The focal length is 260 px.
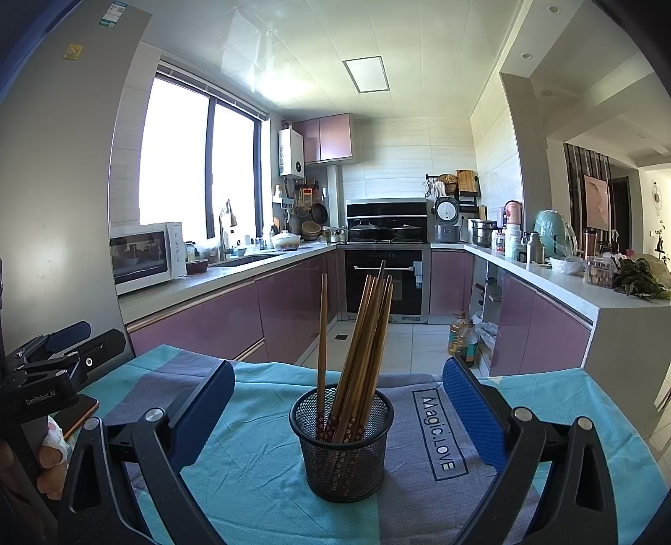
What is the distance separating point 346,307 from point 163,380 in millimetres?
2267

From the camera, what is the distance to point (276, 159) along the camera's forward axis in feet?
7.670

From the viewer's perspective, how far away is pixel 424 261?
226.3cm

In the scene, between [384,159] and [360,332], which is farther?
[384,159]

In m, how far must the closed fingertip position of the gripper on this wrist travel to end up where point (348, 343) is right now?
2.053

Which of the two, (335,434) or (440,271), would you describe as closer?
(335,434)

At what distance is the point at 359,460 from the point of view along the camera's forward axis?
0.562 feet

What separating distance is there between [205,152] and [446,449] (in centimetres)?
212.1

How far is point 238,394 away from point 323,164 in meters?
2.861

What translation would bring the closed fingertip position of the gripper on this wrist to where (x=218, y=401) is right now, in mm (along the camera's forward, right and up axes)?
(-45, -46, -6)

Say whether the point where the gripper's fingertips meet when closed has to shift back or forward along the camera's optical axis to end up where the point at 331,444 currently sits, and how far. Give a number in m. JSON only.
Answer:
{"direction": "forward", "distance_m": 0.035}

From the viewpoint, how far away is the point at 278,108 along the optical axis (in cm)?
210.6

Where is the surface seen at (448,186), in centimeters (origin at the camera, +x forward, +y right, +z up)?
(245.2, 120.4, 112.7)

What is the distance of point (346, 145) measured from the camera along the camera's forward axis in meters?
2.461

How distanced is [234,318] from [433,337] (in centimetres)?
171.1

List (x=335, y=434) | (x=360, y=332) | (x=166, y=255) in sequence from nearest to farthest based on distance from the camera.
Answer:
(x=335, y=434)
(x=360, y=332)
(x=166, y=255)

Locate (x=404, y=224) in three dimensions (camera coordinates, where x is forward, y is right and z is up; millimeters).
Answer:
(2558, 696, 687)

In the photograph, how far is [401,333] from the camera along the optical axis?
2.269m

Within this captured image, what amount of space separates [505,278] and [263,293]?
1.274m

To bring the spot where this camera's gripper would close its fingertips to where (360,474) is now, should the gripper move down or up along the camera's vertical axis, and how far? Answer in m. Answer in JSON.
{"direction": "down", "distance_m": 0.121}

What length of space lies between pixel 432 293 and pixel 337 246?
1016mm

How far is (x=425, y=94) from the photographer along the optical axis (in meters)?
1.820

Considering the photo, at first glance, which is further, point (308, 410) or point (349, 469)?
point (308, 410)

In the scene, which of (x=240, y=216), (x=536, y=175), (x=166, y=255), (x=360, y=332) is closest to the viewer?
(x=360, y=332)

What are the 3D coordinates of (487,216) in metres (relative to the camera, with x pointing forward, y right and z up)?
(2.262, 1.549, 0.757)

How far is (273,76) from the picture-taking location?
1.503 meters

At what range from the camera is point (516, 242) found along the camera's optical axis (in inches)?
47.22
